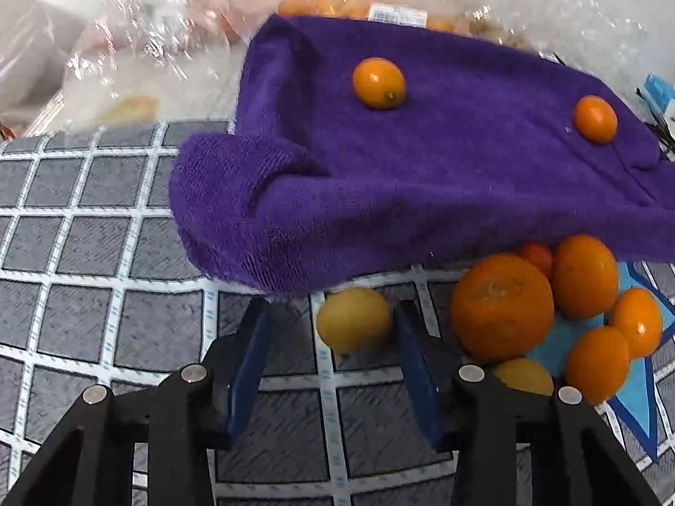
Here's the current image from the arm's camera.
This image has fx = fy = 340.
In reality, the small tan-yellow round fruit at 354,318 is 25 millimeters wide.
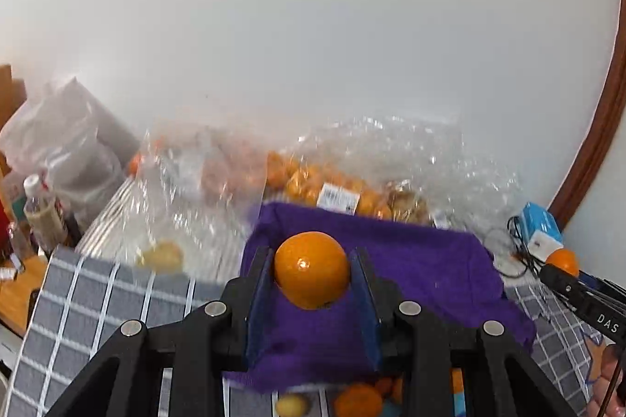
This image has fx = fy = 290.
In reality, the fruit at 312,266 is 30 millimeters wide.
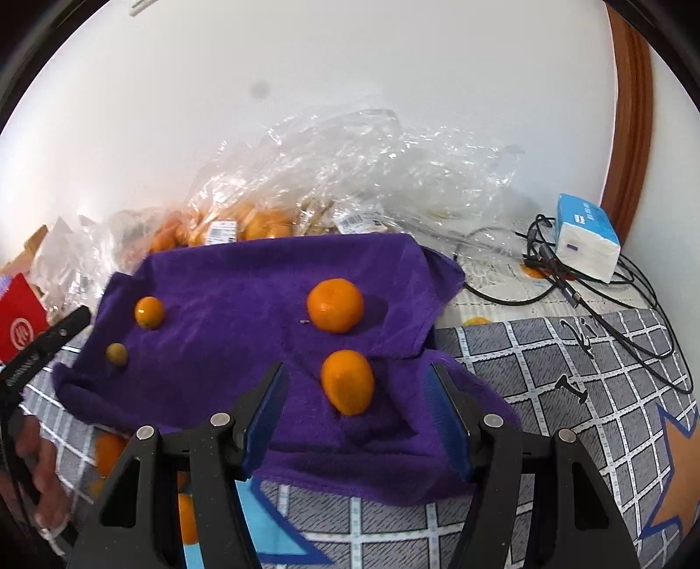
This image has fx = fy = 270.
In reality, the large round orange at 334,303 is 42 millimeters wide.
